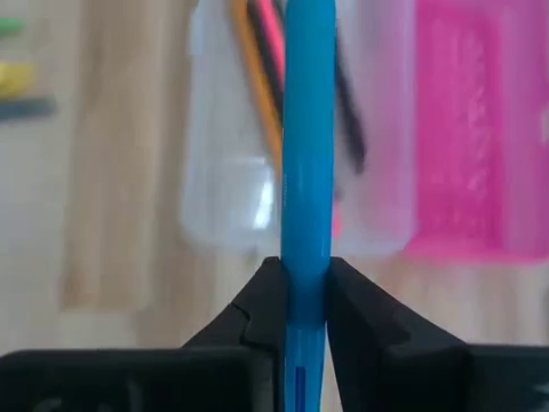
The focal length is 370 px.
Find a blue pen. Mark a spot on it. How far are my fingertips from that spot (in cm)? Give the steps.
Where the fingertips would meet: pixel (301, 272), depth: about 10.9 cm
Blue pen: pixel (308, 313), depth: about 9.2 cm
Forward = object depth - fingertip depth = 9.2 - 10.9 = -1.7 cm
Right of the fingertips: about 0.0 cm
Down from the fingertips: about 0.7 cm
Distance = sqrt(forward^2 + right^2 + down^2) = sqrt((-1.7)^2 + 0.0^2 + 0.7^2) = 1.8 cm
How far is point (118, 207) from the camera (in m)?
0.201
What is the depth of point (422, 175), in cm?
26.9
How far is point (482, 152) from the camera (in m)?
0.289
